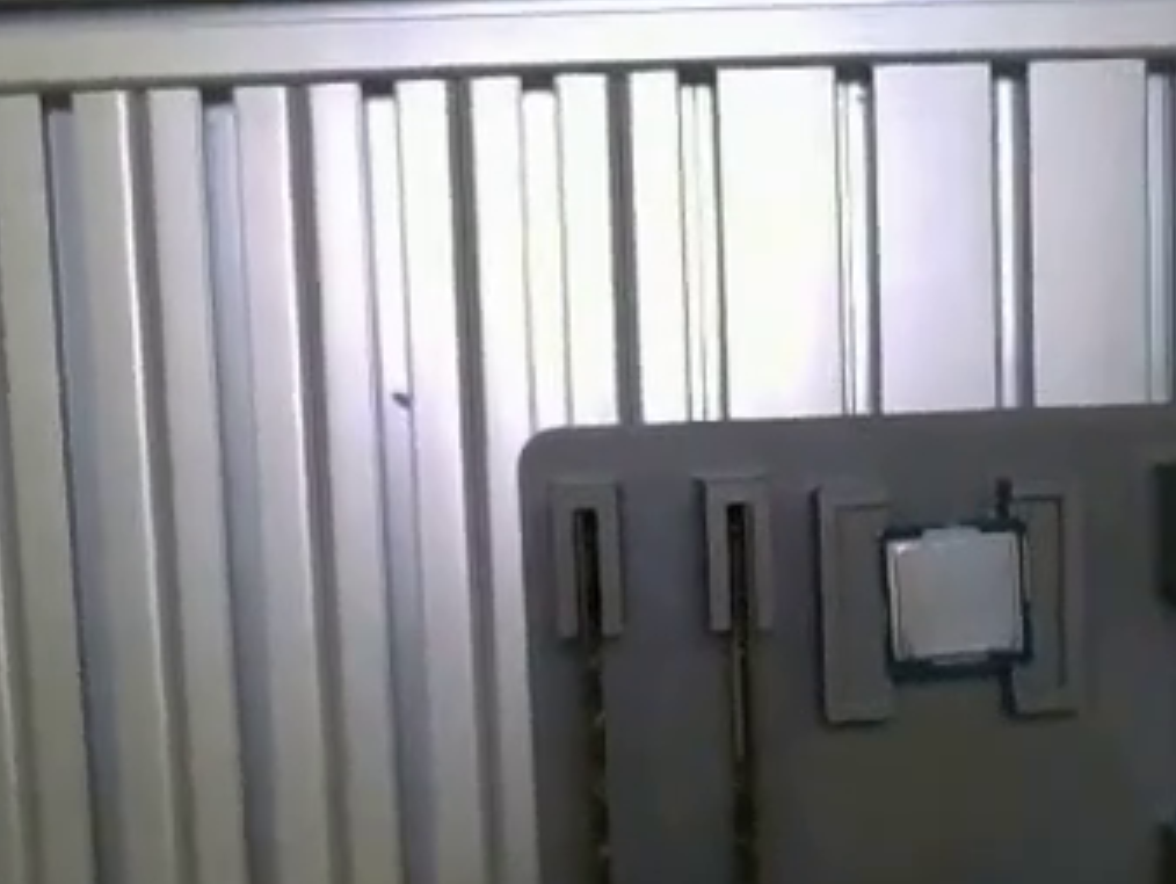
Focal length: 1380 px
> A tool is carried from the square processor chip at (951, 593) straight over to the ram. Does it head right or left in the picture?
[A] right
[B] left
[B]
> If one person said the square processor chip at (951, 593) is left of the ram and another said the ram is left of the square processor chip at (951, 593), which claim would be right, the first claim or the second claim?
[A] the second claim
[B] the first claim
[A]
